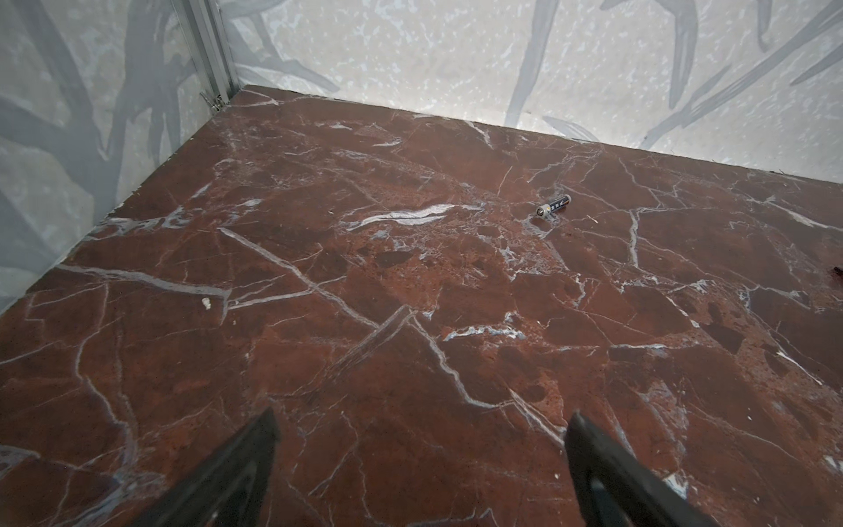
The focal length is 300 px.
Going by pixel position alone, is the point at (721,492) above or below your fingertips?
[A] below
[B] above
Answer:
A
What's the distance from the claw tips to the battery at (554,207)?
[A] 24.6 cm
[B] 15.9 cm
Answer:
A
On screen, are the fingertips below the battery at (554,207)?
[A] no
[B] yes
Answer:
B
